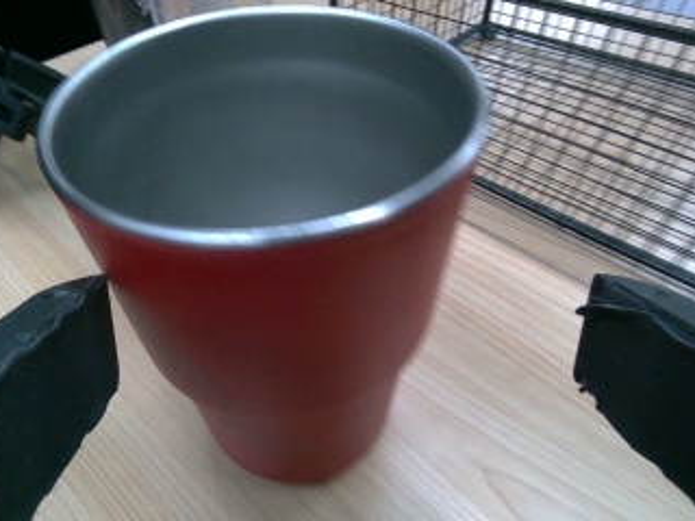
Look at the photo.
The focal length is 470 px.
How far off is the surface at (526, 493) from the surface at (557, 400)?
4.5 centimetres
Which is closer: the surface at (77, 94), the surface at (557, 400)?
the surface at (77, 94)
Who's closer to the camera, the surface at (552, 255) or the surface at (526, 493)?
the surface at (526, 493)
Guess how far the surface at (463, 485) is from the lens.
18.7 centimetres
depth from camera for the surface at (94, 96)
11.2 centimetres
